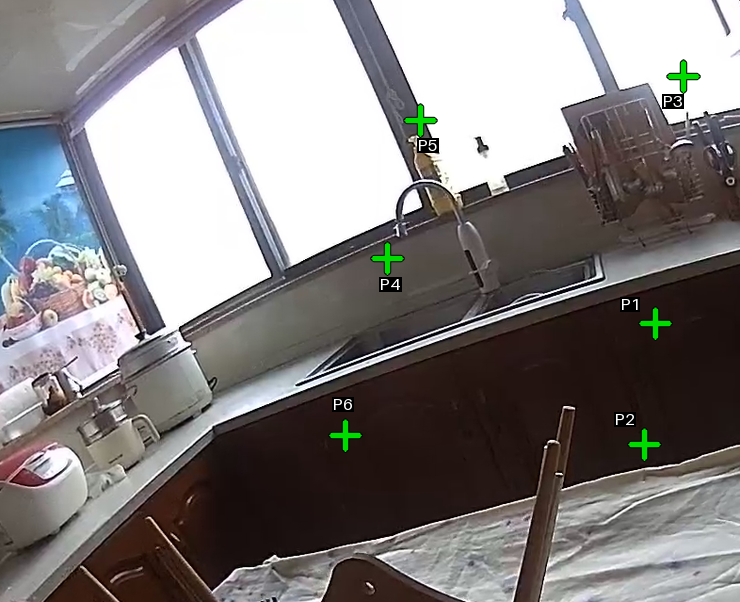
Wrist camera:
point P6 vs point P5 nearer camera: Point P6.
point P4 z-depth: 187 cm.
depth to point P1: 110 cm.
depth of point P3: 159 cm.
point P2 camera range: 116 cm.
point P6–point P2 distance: 72 cm.
